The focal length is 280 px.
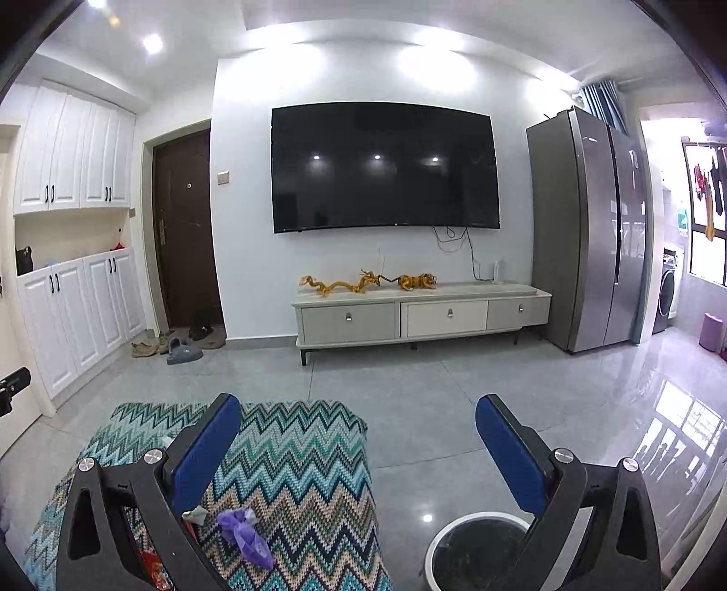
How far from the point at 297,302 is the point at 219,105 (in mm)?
1603

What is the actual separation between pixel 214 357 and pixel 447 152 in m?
2.173

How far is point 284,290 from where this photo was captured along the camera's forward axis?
73.05 inches

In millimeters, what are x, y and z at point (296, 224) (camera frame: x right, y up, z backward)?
(-391, 579, -1660)

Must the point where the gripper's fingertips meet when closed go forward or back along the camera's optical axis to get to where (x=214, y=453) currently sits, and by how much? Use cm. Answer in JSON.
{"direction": "back", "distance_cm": 4.4}

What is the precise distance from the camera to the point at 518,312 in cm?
173.4

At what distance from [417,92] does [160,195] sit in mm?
2495

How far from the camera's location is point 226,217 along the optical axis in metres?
1.669

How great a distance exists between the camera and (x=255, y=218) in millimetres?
1689

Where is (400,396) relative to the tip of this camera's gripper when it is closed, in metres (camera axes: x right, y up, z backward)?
(0.206, -0.360, -1.233)

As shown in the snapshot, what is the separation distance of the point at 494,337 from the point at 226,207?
7.049 ft

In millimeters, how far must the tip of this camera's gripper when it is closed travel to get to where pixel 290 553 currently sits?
283

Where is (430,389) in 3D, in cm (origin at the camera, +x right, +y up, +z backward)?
(37.1, -37.6, -139.8)

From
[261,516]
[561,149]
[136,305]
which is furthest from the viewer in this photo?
[136,305]

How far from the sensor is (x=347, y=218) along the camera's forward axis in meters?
1.679

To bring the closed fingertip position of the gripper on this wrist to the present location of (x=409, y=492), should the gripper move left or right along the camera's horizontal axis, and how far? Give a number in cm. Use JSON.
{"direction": "right", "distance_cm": 16.6}

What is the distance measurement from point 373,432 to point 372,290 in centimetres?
92.0

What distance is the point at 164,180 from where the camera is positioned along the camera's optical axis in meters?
2.025

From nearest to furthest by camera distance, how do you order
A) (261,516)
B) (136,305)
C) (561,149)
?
(261,516) < (561,149) < (136,305)

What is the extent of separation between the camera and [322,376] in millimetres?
1581

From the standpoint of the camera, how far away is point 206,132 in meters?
1.932

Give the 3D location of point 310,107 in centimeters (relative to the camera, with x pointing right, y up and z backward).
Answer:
(-31.9, 135.5, -142.1)

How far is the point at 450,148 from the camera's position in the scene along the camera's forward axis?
157.1 cm

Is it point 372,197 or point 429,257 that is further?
point 429,257

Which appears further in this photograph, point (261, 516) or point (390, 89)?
point (390, 89)

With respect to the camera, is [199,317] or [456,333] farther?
[199,317]

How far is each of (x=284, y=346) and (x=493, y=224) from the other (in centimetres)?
175.1
